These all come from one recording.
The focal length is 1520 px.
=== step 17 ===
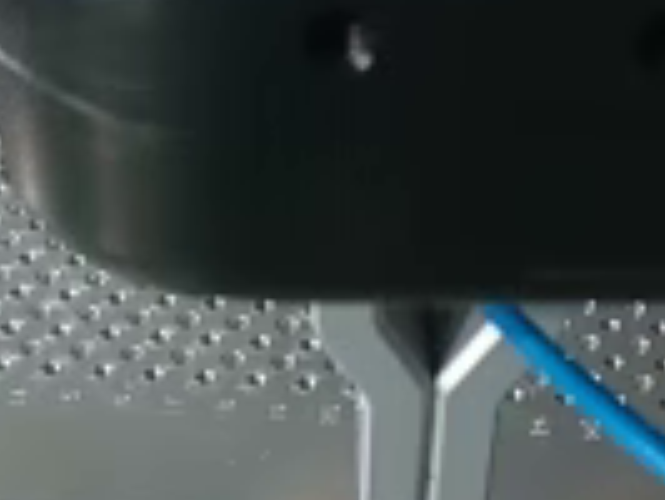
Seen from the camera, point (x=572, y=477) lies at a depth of 556mm.
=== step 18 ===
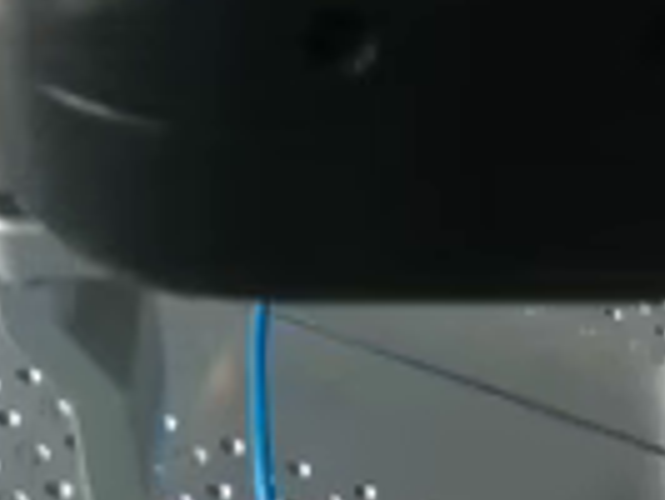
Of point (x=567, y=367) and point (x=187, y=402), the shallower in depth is point (x=187, y=402).
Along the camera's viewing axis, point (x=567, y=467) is 465mm out.
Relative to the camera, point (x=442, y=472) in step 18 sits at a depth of 444mm.
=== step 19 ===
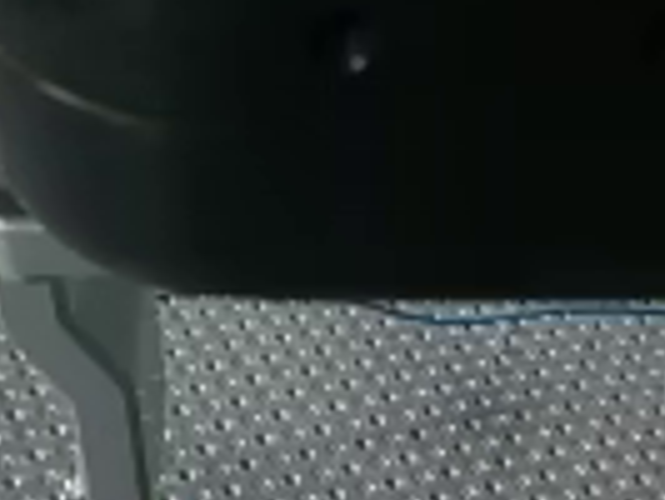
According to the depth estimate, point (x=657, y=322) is 795mm from the camera.
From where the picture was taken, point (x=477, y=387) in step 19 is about 717mm away.
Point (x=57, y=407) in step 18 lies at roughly 413mm from the camera.
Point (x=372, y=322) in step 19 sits 749mm from the camera.
